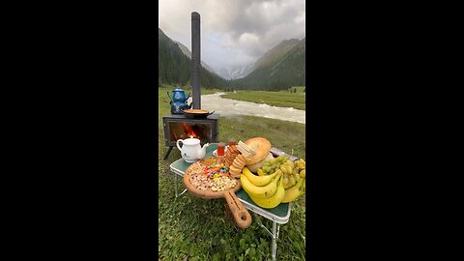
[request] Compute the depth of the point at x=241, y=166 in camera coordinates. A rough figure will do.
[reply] 4 ft
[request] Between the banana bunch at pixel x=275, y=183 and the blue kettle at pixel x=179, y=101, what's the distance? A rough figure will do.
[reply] 5 ft
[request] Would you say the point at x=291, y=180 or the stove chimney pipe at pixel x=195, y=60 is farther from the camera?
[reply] the stove chimney pipe at pixel x=195, y=60
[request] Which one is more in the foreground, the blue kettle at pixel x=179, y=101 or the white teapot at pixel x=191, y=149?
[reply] the white teapot
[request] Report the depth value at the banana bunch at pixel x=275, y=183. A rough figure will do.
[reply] 3 ft
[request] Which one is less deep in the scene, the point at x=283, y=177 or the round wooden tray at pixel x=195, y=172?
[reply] the point at x=283, y=177
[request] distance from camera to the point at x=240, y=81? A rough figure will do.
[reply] 8 ft
